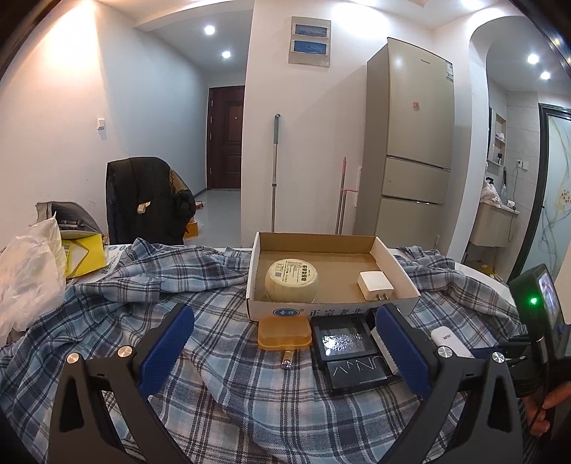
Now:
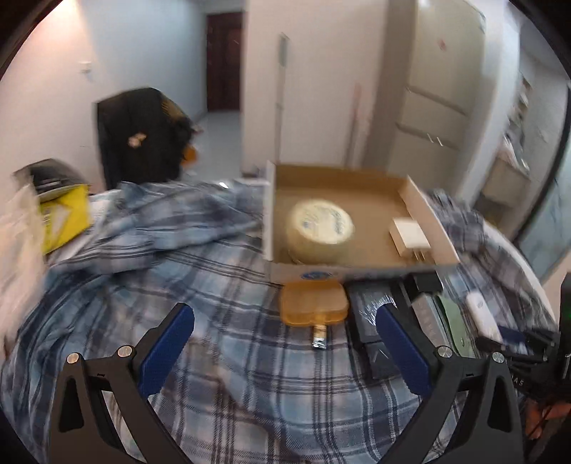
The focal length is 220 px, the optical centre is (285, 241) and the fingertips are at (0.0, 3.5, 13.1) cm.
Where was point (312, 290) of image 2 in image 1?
[283, 323]
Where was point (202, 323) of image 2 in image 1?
[194, 345]
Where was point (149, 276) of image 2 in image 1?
[154, 308]
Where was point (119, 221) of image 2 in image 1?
[131, 266]
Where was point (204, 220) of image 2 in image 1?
[201, 273]
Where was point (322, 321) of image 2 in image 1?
[290, 345]
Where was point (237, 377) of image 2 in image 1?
[218, 385]
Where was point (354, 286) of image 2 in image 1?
[318, 321]
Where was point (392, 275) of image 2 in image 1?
[354, 311]
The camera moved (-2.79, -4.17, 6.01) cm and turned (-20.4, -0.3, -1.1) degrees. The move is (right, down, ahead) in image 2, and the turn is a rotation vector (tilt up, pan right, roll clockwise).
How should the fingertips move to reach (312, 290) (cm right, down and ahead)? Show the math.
Same point in image 1: (283, 323)
Lens distortion: too large to triangulate
Depth ≈ 19.9 cm
Right of the camera ≈ 2.5 cm
Down from the camera ≈ 4.6 cm
From the fingertips = (right, down, depth) − fingertips = (2.5, 4.6, 19.9) − (0.0, 3.5, 13.1) = (2.5, 1.1, 6.8) cm
Would closing now pinch that exact spot? no
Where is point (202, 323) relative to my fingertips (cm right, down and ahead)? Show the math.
Same point in image 1: (194, 345)
Lens distortion: too large to triangulate
Depth ≈ 17.2 cm
Right of the camera ≈ -7.2 cm
Down from the camera ≈ 7.2 cm
From the fingertips = (right, down, depth) − fingertips = (-7.2, 7.2, 17.2) − (0.0, 3.5, 13.1) = (-7.2, 3.7, 4.1) cm
Would closing now pinch that exact spot? no
